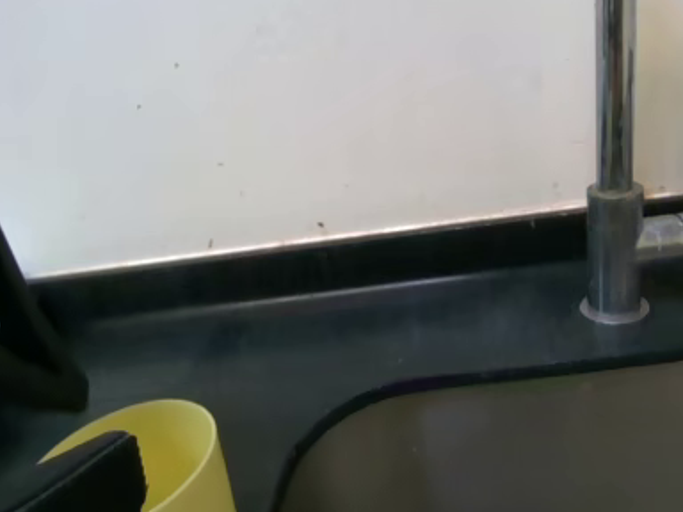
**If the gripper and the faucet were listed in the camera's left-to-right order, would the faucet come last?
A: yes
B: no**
A

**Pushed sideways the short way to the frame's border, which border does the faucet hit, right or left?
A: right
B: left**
A

